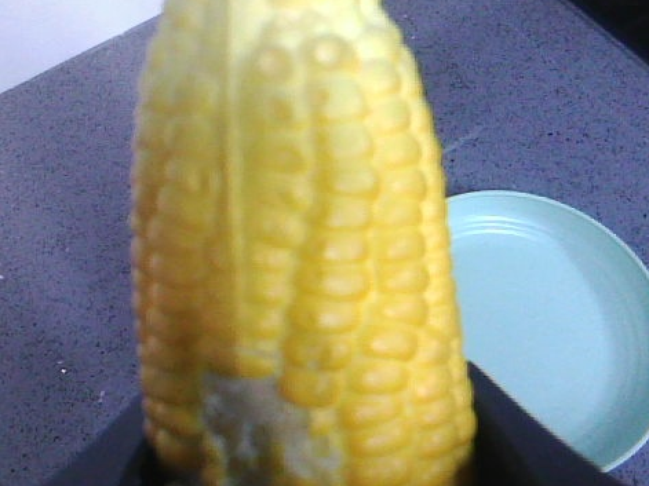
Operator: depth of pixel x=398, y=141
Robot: Around 8.6cm.
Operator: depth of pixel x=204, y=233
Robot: Around 8.3cm.
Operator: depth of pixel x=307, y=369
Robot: Around 8.3cm.
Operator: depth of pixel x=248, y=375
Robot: Around 8.3cm.
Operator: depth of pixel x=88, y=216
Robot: Around 50.7cm.
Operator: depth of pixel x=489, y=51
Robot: Around 58.2cm.
